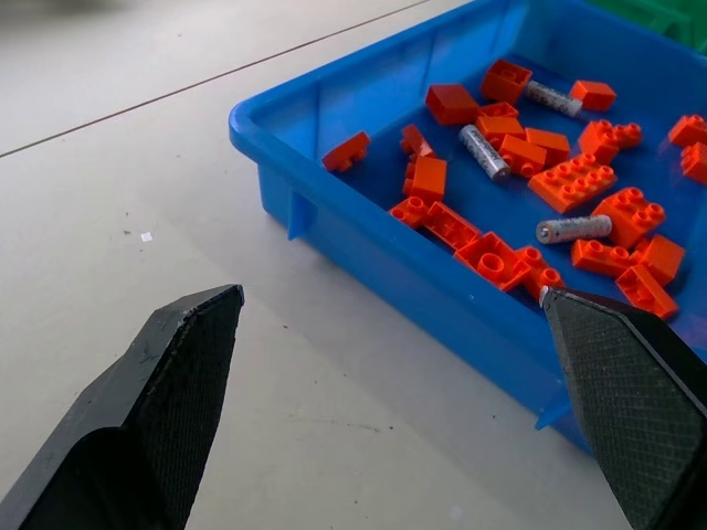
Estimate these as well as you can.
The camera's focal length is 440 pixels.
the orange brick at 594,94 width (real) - 0.9 inches.
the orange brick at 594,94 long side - 1.3 inches.
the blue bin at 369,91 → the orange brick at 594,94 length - 8.4 inches.
